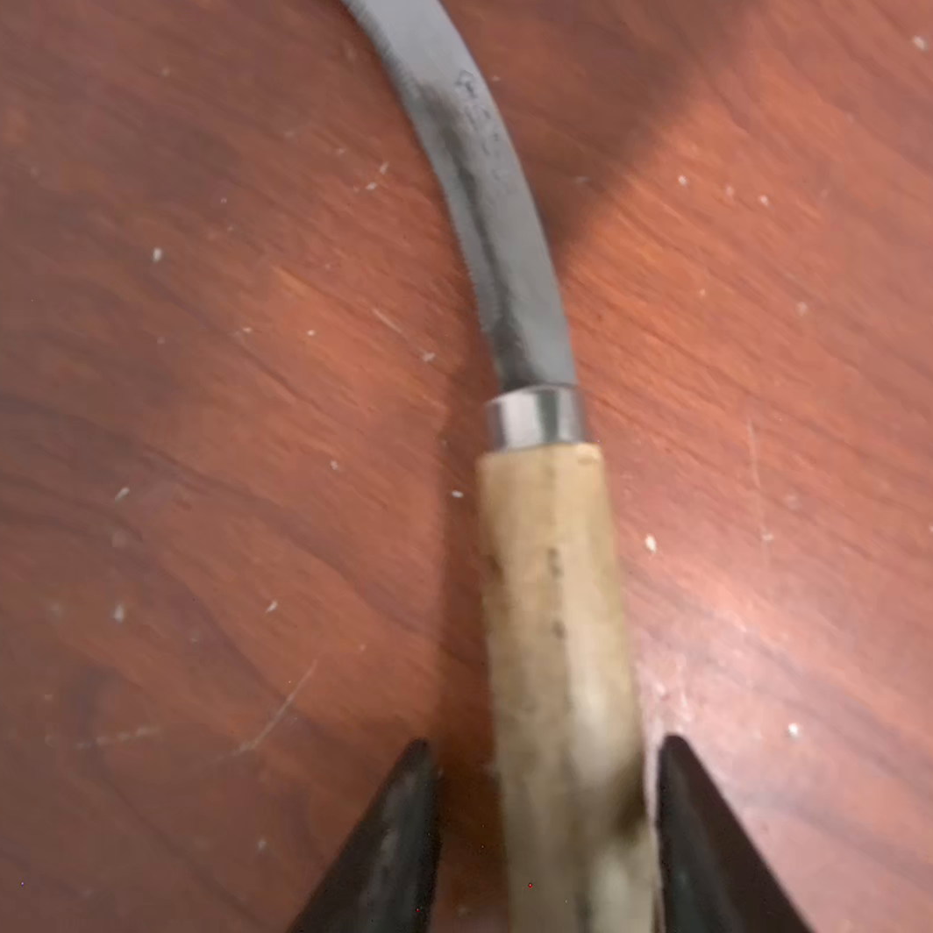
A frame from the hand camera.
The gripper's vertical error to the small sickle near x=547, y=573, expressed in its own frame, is 3.1 cm up.
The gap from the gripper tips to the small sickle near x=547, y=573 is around 3.1 cm.
